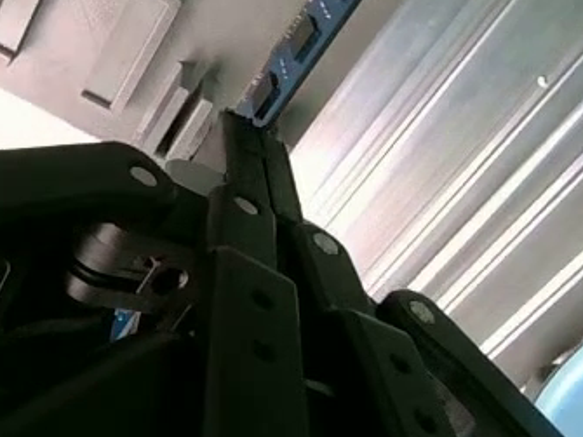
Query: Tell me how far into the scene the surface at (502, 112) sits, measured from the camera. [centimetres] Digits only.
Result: 30.5
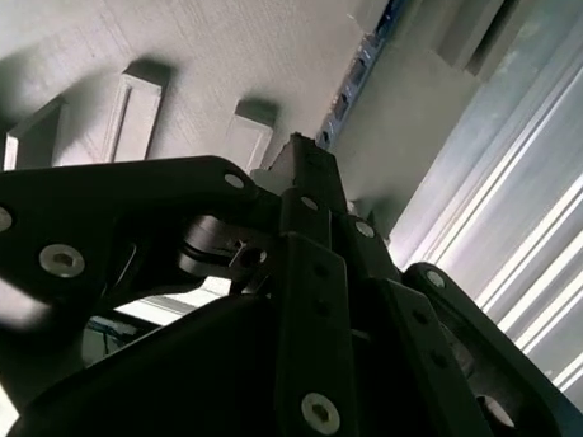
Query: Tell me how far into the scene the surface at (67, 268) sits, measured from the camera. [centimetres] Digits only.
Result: 7.3
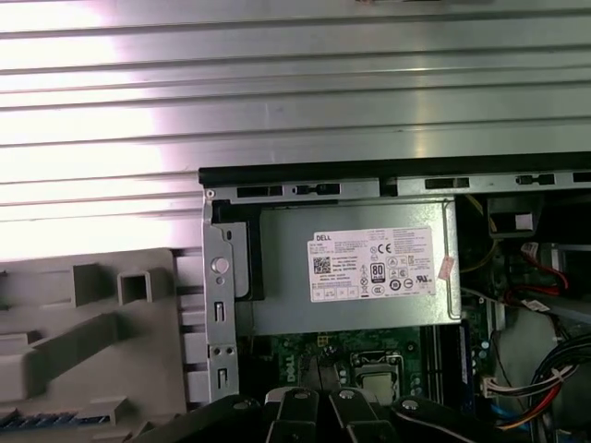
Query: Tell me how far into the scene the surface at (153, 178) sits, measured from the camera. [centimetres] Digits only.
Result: 38.1
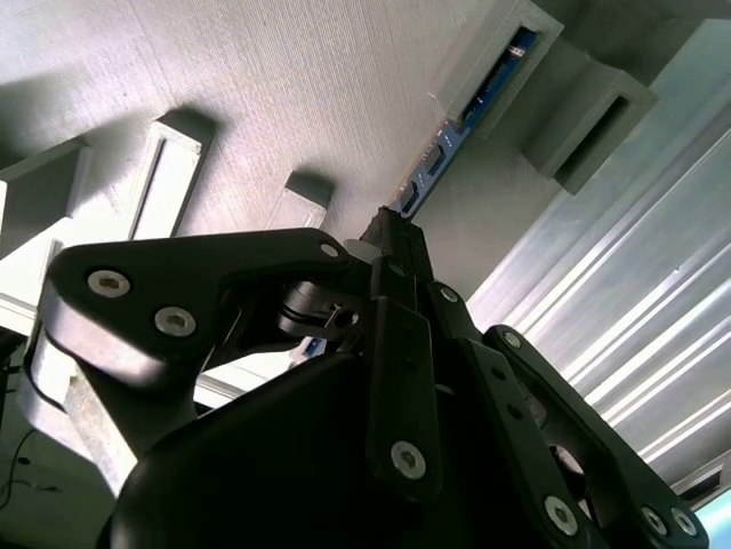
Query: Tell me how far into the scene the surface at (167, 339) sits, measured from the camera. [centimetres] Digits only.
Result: 7.1
